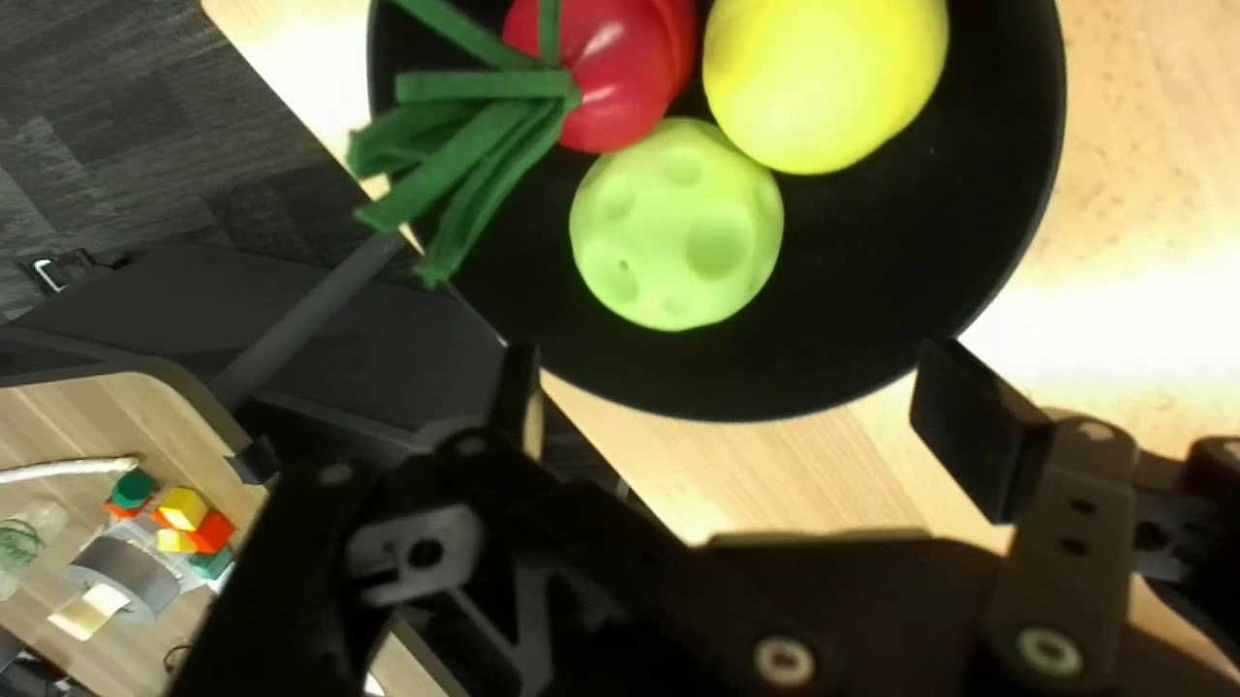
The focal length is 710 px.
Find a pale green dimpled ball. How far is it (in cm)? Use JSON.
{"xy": [678, 227], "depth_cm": 19.3}
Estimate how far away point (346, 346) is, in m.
1.328
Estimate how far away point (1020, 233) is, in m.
0.162
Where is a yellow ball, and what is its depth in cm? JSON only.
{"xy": [822, 83], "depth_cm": 16.7}
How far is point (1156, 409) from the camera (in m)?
0.253
